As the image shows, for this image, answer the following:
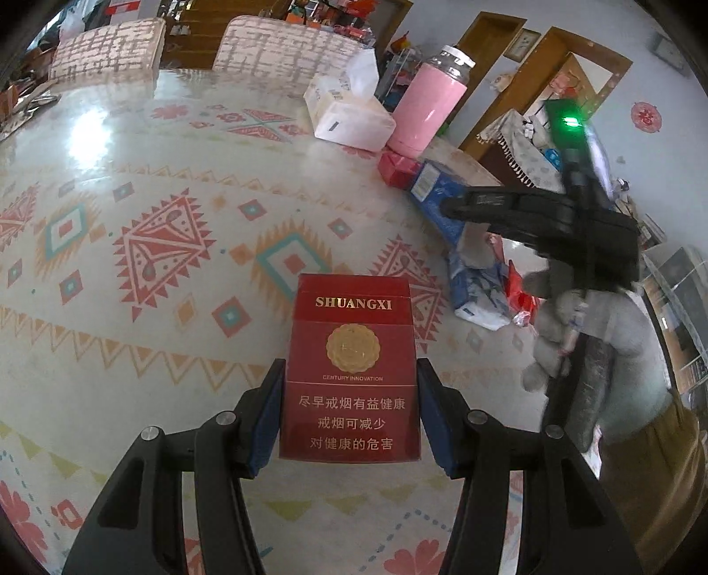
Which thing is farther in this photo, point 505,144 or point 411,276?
point 505,144

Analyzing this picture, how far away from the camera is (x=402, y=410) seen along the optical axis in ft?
0.336

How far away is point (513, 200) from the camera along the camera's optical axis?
0.428 ft

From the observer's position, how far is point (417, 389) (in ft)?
0.351

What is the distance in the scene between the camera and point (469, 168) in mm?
494

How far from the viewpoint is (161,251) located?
14.0cm

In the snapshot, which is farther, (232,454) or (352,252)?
(352,252)

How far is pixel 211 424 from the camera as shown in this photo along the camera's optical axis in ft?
0.226

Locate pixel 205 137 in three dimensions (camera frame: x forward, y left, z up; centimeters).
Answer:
(21.5, 15.1, 16.1)

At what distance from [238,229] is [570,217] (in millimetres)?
207

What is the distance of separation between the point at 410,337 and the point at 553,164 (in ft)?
4.853

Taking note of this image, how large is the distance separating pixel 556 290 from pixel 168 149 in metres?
0.337

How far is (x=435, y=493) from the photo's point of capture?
128 mm

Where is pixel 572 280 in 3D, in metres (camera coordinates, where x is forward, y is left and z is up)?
(0.128, -0.137, 0.008)

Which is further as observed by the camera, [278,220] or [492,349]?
[492,349]

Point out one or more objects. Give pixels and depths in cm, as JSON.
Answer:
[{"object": "patterned tablecloth", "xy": [132, 247], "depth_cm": 13.1}, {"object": "red SHUANGXI cigarette pack", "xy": [351, 367], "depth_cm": 10.9}]

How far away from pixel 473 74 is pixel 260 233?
3.630 m

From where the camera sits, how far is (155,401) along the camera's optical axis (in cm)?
9.9
